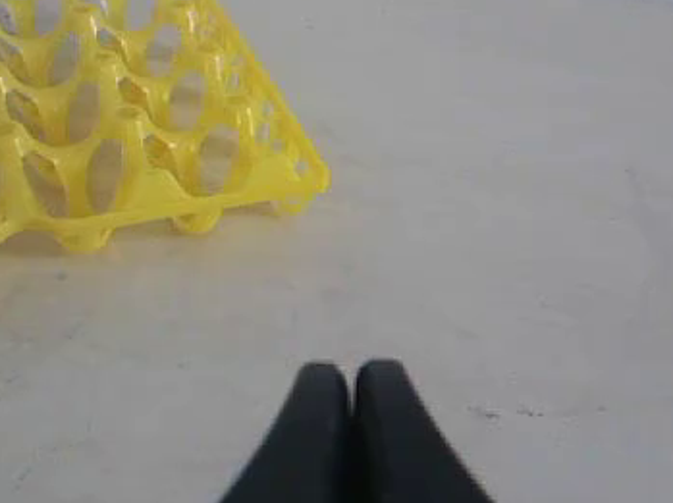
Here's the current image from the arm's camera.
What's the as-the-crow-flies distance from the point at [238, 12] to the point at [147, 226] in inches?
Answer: approximately 8.6 inches
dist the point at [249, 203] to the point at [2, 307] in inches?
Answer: approximately 4.4 inches
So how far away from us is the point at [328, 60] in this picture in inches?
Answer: approximately 20.9 inches
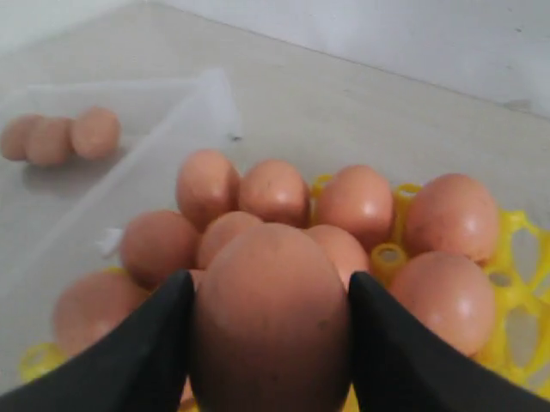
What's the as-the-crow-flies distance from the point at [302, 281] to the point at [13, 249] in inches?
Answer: approximately 12.7 inches
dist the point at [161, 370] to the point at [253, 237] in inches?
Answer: approximately 1.5 inches
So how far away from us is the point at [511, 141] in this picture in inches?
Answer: approximately 12.9 inches
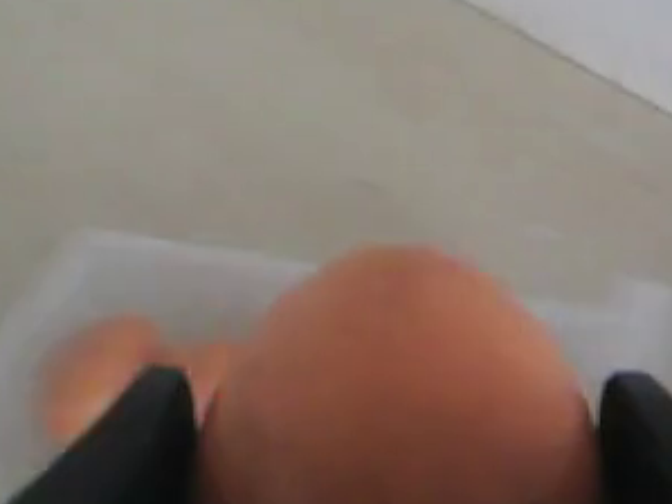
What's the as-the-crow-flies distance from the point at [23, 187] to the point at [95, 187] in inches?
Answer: approximately 1.5 inches
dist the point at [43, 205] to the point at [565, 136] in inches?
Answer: approximately 11.2 inches
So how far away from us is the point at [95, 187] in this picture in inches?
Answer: approximately 23.7 inches
